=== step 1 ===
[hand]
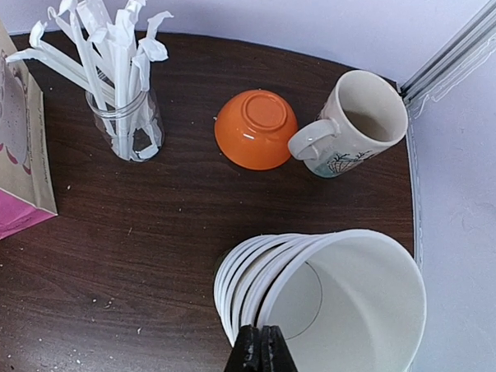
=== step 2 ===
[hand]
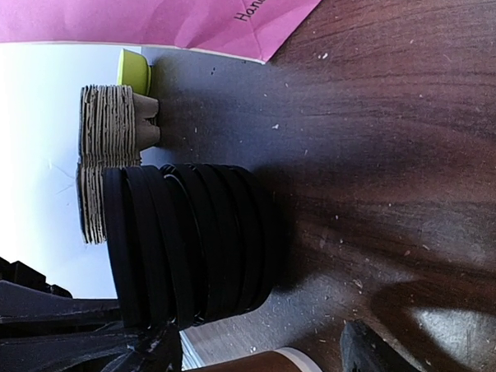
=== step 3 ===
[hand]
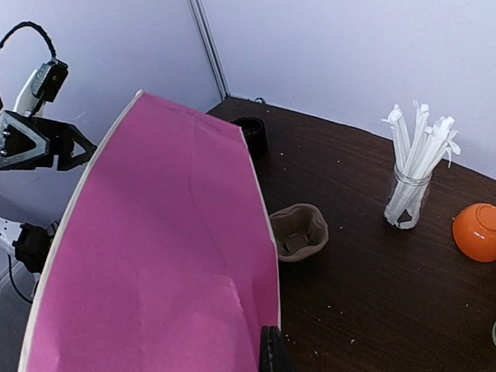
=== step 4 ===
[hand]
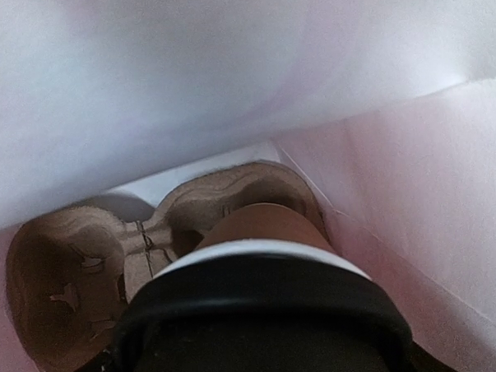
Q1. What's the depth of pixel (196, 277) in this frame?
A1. about 5.8 centimetres

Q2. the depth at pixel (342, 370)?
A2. about 4.5 centimetres

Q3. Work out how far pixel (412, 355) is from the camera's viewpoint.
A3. about 6.1 centimetres

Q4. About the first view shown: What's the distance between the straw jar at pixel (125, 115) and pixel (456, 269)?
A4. about 49.4 centimetres

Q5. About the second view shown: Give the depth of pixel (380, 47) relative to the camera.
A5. about 8.6 centimetres

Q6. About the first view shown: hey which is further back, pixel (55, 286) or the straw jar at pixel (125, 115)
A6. pixel (55, 286)

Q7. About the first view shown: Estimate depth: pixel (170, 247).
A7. about 32.7 centimetres

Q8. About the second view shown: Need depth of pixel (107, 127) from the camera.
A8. about 31.2 centimetres

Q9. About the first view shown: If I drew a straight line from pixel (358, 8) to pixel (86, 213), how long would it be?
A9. about 48.8 centimetres

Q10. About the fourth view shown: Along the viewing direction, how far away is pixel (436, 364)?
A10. about 5.2 centimetres

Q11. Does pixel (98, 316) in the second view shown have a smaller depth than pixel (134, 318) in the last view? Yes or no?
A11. no

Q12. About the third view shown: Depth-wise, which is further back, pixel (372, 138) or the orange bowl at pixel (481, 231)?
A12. pixel (372, 138)

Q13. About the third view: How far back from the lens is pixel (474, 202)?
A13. about 43.0 centimetres

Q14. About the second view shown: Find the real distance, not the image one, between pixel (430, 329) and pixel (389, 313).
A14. about 1.9 centimetres

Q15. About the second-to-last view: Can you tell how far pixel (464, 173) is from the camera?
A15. about 48.5 centimetres

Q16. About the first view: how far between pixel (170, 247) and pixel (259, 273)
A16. about 23.7 centimetres

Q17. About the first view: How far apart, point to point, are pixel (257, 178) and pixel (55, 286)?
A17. about 30.8 centimetres

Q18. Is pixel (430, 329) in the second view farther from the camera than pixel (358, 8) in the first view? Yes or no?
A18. no

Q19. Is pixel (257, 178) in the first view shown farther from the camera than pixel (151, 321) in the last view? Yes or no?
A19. yes

